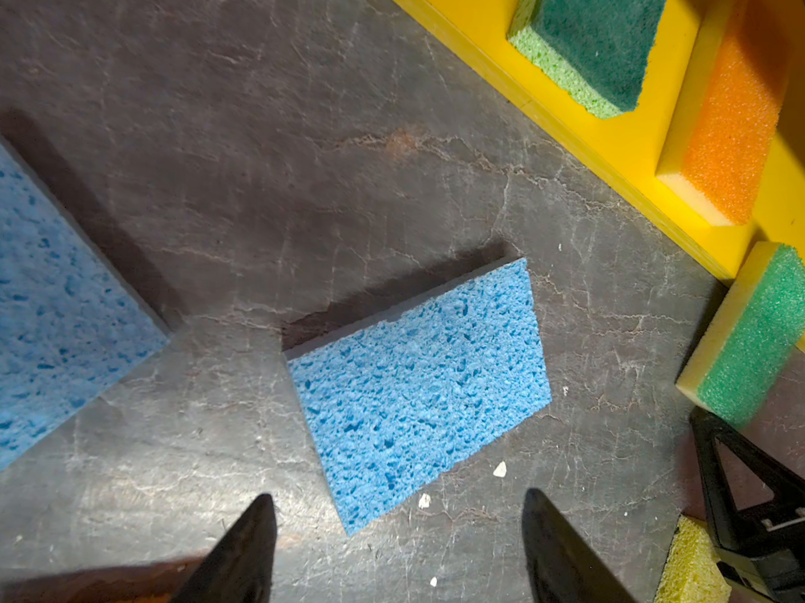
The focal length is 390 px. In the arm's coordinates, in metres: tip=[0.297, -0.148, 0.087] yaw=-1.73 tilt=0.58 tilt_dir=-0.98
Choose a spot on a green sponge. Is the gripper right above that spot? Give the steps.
Green sponge: pixel (591, 0)
Going straight down, the gripper lands at: (325, 420)
Gap right in the picture: about 0.117 m
Gap up in the picture: about 0.166 m
Picture right, in the arm's axes = (cos(yaw), sin(yaw)) = (cos(-1.73), sin(-1.73)) = (-0.159, -0.987)
Picture up, in the arm's axes = (-sin(yaw), cos(yaw)) = (0.987, -0.159)
Move = gap right * picture right + gap up * picture up = 0.117 * (-0.159, -0.987) + 0.166 * (0.987, -0.159) = (0.145, -0.142) m
New position = tip + move = (0.297, -0.148) + (0.145, -0.142) = (0.442, -0.290) m
Length of the move = sqrt(0.145^2 + (-0.142)^2) = 0.203 m
Lined up (within 0.02 m)? 0.203 >= 0.02, so no
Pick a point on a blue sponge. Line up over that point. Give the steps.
Blue sponge: pixel (424, 379)
Going straight down, the gripper lands at: (325, 420)
Gap right in the picture: about 0.044 m
Gap up in the picture: about 0.009 m
Picture right, in the arm's axes = (cos(yaw), sin(yaw)) = (cos(-1.73), sin(-1.73)) = (-0.159, -0.987)
Picture up, in the arm's axes = (-sin(yaw), cos(yaw)) = (0.987, -0.159)
Move = gap right * picture right + gap up * picture up = 0.044 * (-0.159, -0.987) + 0.009 * (0.987, -0.159) = (0.002, -0.045) m
New position = tip + move = (0.297, -0.148) + (0.002, -0.045) = (0.299, -0.193) m
Length of the move = sqrt(0.002^2 + (-0.045)^2) = 0.045 m
Lined up before the move (within 0.02 m)? 0.045 >= 0.02, so no
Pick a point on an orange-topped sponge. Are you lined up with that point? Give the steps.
Orange-topped sponge: pixel (736, 76)
Going straight down, the gripper lands at: (325, 420)
Gap right in the picture: about 0.237 m
Gap up in the picture: about 0.158 m
Picture right, in the arm's axes = (cos(yaw), sin(yaw)) = (cos(-1.73), sin(-1.73)) = (-0.159, -0.987)
Picture up, in the arm's axes = (-sin(yaw), cos(yaw)) = (0.987, -0.159)
Move = gap right * picture right + gap up * picture up = 0.237 * (-0.159, -0.987) + 0.158 * (0.987, -0.159) = (0.118, -0.259) m
New position = tip + move = (0.297, -0.148) + (0.118, -0.259) = (0.415, -0.407) m
Length of the move = sqrt(0.118^2 + (-0.259)^2) = 0.285 m
Lined up (within 0.02 m)? 0.285 >= 0.02, so no
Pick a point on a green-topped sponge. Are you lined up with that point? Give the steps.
Green-topped sponge: pixel (774, 297)
Going straight down, the gripper lands at: (325, 420)
Gap right in the picture: about 0.315 m
Gap up in the picture: about 0.034 m
Picture right, in the arm's axes = (cos(yaw), sin(yaw)) = (cos(-1.73), sin(-1.73)) = (-0.159, -0.987)
Picture up, in the arm's axes = (-sin(yaw), cos(yaw)) = (0.987, -0.159)
Move = gap right * picture right + gap up * picture up = 0.315 * (-0.159, -0.987) + 0.034 * (0.987, -0.159) = (-0.017, -0.316) m
New position = tip + move = (0.297, -0.148) + (-0.017, -0.316) = (0.280, -0.464) m
Length of the move = sqrt((-0.017)^2 + (-0.316)^2) = 0.316 m
Lined up (within 0.02 m)? 0.316 >= 0.02, so no
